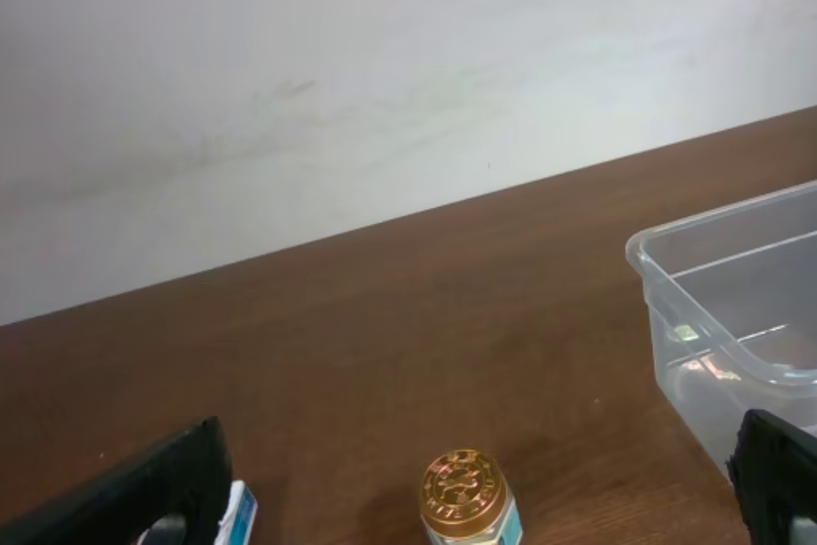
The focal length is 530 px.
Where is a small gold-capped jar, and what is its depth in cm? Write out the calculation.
Pixel: (471, 499)
Edge pixels: (419, 496), (513, 496)
Apparent span = 513 - 419 = 94 px
Actual span ≈ 4.1 cm
Depth = focal length × actual span / apparent span = 530 × 4.1 / 94 = 23.1 cm
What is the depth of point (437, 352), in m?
0.395
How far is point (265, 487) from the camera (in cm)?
31.3
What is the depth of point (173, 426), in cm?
37.6
